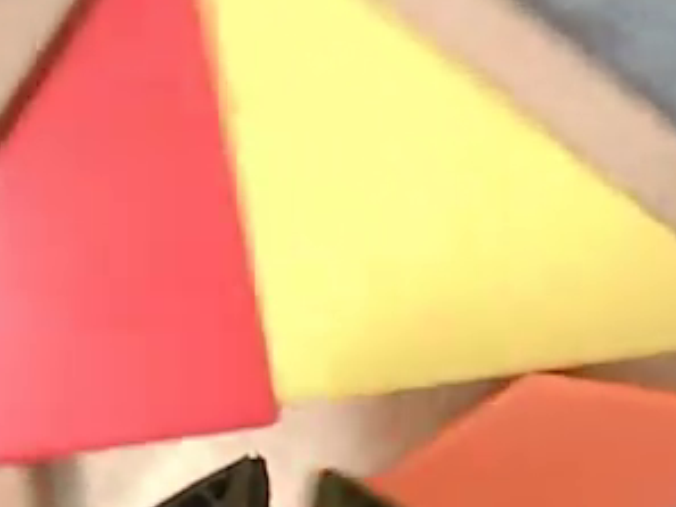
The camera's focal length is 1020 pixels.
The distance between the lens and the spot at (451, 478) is 13.7 cm.
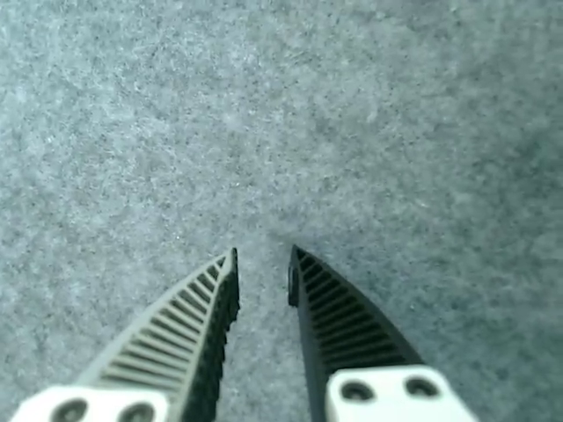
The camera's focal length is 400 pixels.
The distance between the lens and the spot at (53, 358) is 16.3 cm.
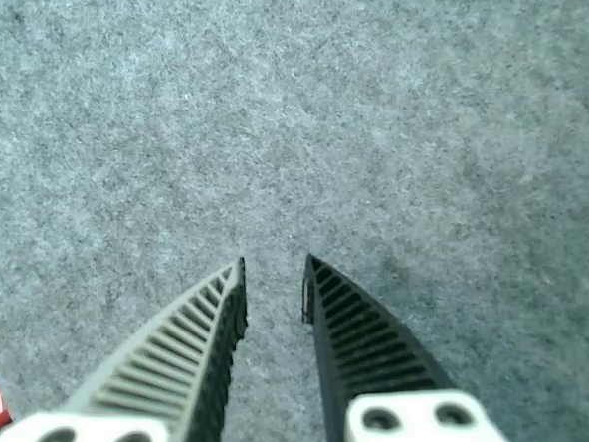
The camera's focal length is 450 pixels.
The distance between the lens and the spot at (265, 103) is 17.4 cm.
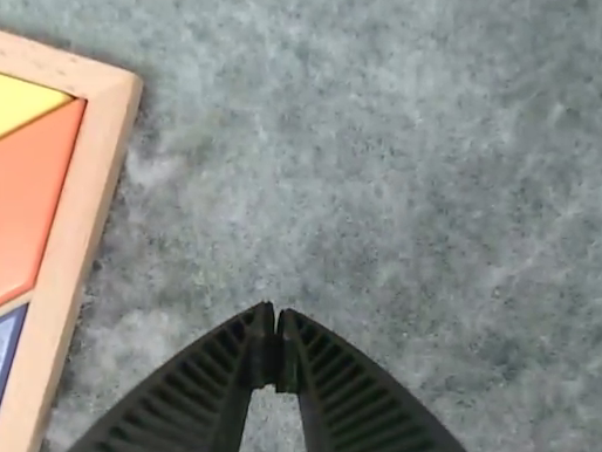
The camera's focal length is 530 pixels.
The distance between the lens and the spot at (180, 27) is 14.5 cm.
